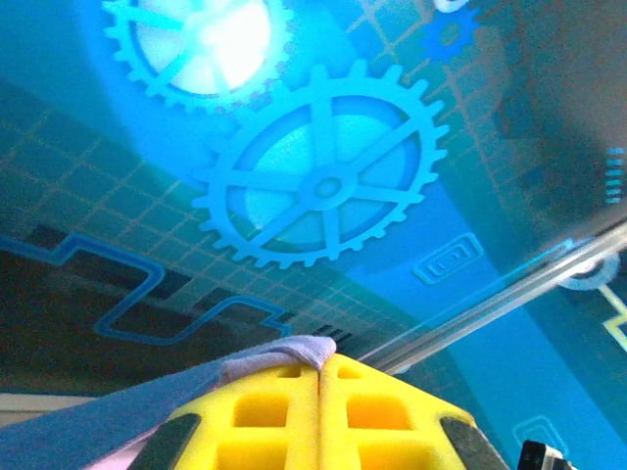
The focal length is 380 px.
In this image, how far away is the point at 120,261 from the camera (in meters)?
0.404

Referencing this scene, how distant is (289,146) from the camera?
364 millimetres

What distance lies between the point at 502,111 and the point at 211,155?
32.0 cm

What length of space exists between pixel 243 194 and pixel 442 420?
13.76 inches

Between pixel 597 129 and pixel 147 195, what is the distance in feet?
1.844

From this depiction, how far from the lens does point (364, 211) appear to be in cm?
47.9

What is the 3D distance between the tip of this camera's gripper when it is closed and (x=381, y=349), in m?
0.840

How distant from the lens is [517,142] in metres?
0.471

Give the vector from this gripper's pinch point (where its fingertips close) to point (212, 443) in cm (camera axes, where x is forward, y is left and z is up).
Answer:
(-3.7, 1.6, 0.3)

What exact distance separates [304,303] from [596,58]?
1.573 feet

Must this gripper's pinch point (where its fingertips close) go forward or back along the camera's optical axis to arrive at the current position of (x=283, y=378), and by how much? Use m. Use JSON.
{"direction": "back", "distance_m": 0.017}

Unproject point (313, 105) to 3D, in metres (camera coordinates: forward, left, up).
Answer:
(0.338, 0.000, 0.115)

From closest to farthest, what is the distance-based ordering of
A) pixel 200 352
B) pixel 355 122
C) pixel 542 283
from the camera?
pixel 355 122, pixel 200 352, pixel 542 283

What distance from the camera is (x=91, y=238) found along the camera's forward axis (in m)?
0.367

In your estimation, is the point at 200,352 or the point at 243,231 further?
the point at 200,352

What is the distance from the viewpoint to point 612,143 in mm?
537

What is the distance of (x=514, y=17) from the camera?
0.336 metres

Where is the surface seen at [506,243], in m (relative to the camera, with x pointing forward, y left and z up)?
(0.675, -0.343, -0.016)

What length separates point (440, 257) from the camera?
0.636 m

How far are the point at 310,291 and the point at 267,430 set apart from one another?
0.530 metres

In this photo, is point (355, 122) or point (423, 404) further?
point (355, 122)

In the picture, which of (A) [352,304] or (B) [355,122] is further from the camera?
(A) [352,304]

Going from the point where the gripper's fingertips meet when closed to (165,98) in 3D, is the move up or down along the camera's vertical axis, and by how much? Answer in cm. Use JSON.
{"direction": "up", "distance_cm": 13.8}

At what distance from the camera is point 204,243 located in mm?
425

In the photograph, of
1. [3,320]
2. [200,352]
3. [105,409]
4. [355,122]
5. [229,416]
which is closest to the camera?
[229,416]

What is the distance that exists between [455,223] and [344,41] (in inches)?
14.02

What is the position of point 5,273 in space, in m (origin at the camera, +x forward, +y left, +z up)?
(0.364, 0.297, -0.038)
